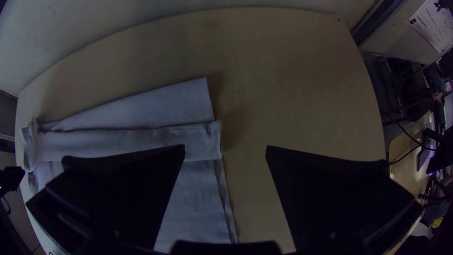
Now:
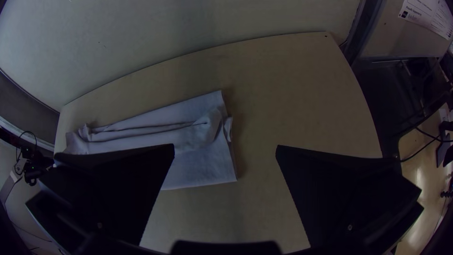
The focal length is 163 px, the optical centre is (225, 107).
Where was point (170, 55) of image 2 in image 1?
[134, 21]
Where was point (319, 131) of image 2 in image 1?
[336, 141]
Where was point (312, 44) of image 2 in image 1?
[325, 26]
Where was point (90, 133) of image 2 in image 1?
[39, 131]
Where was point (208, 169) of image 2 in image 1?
[192, 194]
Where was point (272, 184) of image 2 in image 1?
[279, 209]
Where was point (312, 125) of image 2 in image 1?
[328, 132]
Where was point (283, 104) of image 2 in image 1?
[296, 101]
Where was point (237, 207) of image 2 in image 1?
[234, 237]
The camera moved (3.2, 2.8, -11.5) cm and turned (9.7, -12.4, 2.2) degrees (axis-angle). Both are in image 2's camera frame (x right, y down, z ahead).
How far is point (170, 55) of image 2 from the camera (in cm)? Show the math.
Same point in image 1: (134, 21)
Lens distortion: too large to triangulate
Depth by eye ≈ 43.0 cm
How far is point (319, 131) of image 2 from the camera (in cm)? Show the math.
Same point in image 1: (336, 141)
Lens distortion: too large to triangulate
Depth by eye ≈ 26.6 cm
